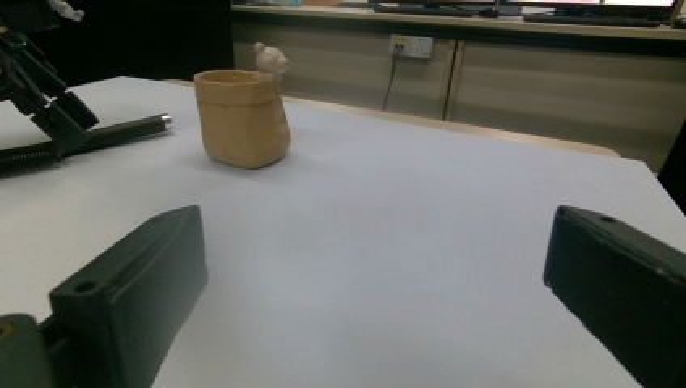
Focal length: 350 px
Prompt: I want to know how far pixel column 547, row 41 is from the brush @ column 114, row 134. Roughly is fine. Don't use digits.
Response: one hundred thirty-nine centimetres

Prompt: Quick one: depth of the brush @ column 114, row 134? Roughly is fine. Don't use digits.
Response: thirty-six centimetres

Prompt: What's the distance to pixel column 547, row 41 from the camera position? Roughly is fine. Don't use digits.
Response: one hundred twenty-four centimetres

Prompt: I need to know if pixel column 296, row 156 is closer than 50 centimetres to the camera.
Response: yes

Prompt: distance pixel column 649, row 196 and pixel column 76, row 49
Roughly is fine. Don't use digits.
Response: one hundred thirty-seven centimetres

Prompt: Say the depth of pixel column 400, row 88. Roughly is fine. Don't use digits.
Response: one hundred fifty centimetres

